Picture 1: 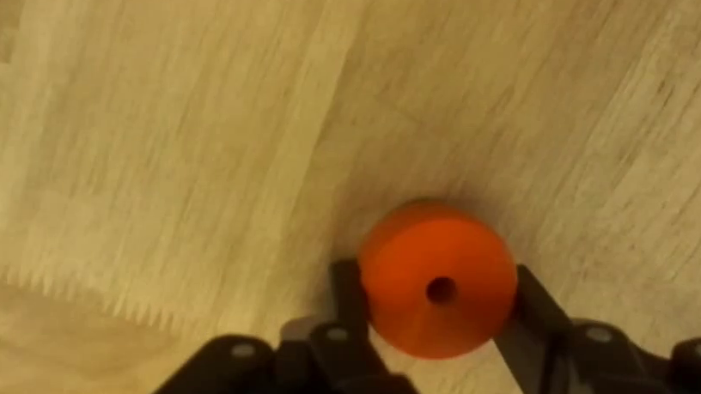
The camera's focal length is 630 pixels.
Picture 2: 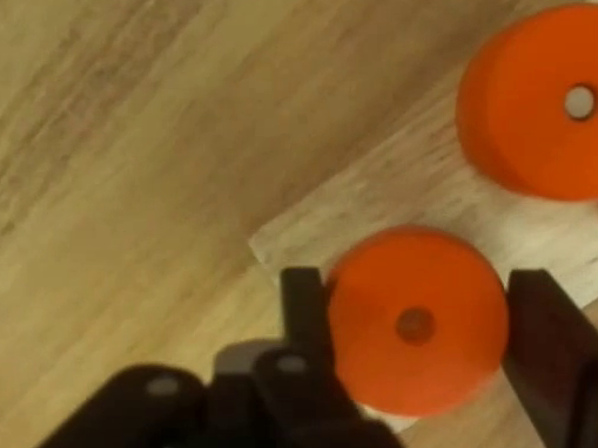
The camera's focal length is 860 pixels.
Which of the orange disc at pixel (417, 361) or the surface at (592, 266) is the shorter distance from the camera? the orange disc at pixel (417, 361)
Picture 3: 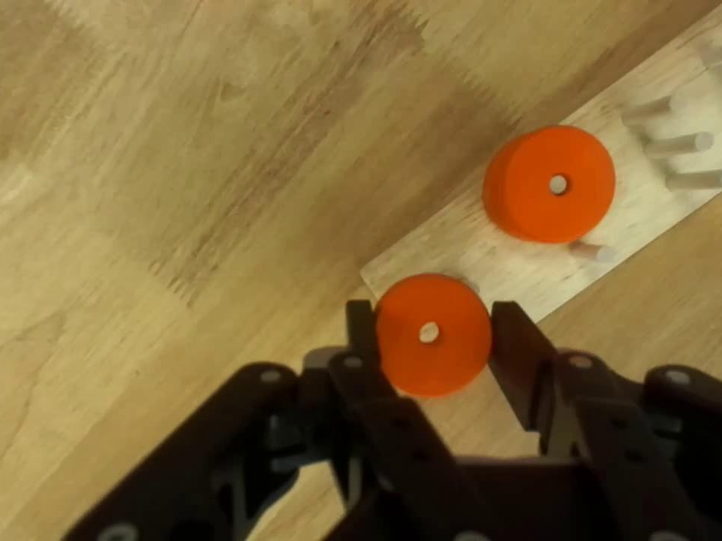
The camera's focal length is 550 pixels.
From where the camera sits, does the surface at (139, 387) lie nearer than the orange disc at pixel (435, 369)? no
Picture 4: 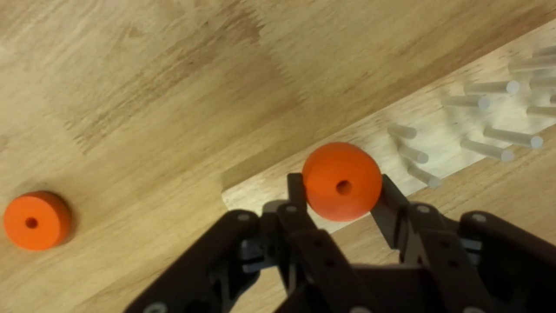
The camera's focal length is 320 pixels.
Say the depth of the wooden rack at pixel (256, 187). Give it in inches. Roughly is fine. roughly 7in
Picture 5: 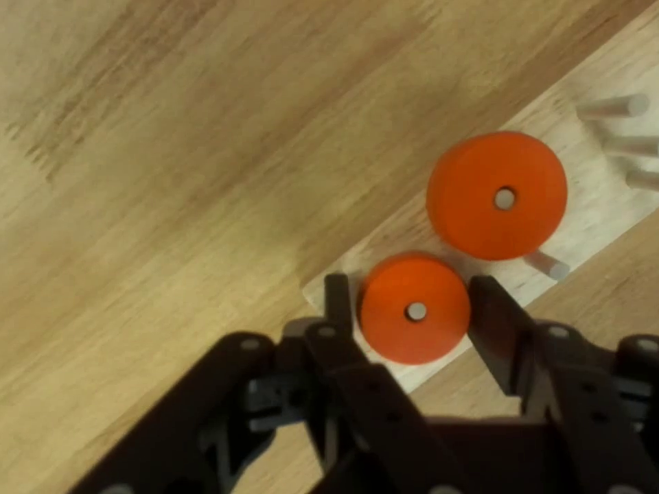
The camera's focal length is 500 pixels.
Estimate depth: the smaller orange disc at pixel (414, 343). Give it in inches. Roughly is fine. roughly 6in
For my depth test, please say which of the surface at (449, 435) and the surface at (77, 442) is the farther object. the surface at (77, 442)
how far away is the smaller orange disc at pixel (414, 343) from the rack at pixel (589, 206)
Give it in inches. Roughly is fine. roughly 3in
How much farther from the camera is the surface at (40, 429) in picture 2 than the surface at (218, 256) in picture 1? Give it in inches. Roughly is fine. 1in
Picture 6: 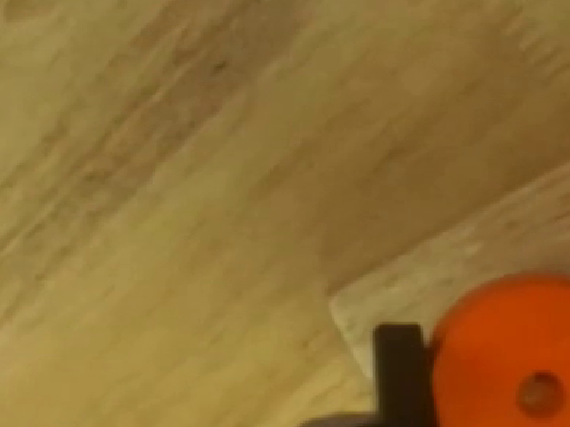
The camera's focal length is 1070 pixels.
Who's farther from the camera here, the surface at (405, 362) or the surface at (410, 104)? the surface at (410, 104)
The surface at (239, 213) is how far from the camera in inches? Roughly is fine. roughly 8in
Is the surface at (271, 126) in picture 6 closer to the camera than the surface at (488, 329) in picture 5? no
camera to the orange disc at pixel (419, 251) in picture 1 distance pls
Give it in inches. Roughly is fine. roughly 6in
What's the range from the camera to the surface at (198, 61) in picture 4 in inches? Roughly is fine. roughly 7in
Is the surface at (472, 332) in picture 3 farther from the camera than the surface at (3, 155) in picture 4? no
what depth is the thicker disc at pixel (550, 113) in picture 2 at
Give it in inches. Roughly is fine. roughly 6in
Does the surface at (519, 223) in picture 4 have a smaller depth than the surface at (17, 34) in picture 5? no
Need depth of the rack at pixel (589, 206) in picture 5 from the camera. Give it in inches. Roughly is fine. roughly 7in
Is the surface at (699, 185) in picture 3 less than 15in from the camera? yes
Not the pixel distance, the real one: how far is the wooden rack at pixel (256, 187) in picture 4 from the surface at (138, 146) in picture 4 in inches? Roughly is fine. roughly 3in
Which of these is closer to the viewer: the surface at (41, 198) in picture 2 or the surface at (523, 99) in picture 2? the surface at (523, 99) in picture 2
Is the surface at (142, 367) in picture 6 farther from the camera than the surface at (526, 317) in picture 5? yes
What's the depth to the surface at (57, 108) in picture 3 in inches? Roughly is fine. roughly 8in
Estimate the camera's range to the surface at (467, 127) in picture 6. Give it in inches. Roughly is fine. roughly 7in
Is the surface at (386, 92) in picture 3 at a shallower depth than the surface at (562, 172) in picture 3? no
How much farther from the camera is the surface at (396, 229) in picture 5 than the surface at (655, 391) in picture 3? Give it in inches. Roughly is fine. 2in
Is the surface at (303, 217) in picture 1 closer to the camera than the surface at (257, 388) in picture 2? no
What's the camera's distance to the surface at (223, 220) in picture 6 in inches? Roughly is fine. roughly 8in
